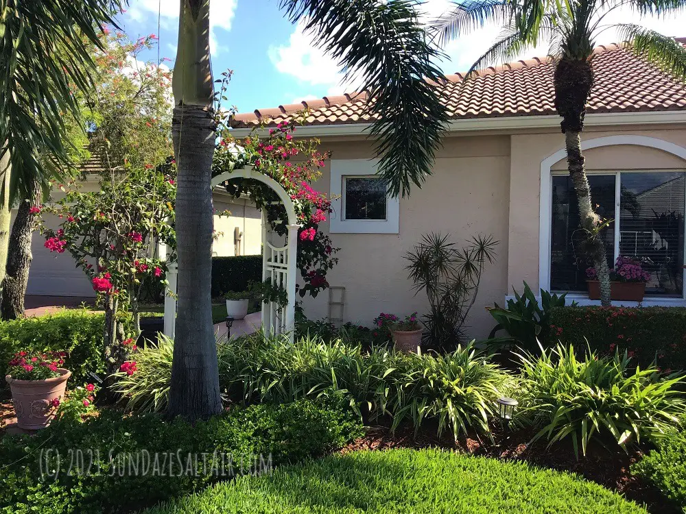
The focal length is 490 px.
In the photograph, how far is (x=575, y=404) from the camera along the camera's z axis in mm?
4172

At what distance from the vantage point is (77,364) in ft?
19.1

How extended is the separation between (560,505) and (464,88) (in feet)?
25.3

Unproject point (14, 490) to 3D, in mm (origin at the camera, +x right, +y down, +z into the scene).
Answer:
(-1957, 1390, 2939)

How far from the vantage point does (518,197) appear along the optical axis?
303 inches

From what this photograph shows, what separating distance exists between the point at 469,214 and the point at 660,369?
11.2ft

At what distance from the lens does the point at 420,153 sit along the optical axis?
5.72 m

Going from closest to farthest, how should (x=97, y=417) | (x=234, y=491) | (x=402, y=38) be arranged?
(x=234, y=491) → (x=97, y=417) → (x=402, y=38)

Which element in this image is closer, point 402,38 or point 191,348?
point 191,348

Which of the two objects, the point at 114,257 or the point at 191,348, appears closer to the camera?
the point at 191,348

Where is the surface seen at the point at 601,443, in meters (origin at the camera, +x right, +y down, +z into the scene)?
(2.10, 1.51, 4.00)

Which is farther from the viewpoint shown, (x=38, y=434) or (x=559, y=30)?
(x=559, y=30)

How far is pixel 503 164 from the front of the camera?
7910mm

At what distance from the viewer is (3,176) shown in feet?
20.3

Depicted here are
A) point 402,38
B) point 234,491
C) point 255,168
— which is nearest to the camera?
point 234,491

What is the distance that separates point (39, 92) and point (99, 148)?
6633 mm

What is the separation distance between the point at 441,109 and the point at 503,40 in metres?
2.44

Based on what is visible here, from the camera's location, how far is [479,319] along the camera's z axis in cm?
801

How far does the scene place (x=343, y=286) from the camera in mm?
8461

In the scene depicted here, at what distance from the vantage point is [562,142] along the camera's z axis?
760 cm

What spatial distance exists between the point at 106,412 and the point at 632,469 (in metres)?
4.09

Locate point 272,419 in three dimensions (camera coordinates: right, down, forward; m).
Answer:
(-0.58, 1.33, 4.05)

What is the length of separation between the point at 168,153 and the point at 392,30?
296 inches
